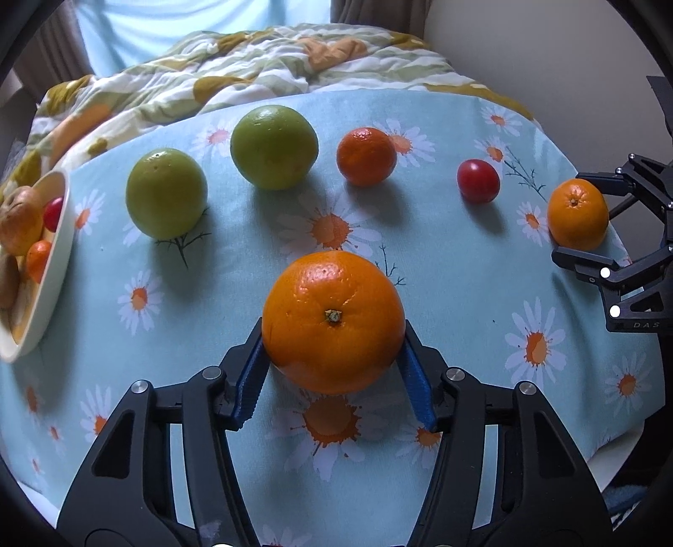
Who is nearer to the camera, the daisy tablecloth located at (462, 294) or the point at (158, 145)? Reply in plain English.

I'd say the daisy tablecloth located at (462, 294).

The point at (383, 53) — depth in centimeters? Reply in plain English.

It's 61.4 cm away.

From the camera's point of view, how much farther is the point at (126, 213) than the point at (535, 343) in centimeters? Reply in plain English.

About 2.9 cm.

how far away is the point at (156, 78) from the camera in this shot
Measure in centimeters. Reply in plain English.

Estimated at 51.4 cm.

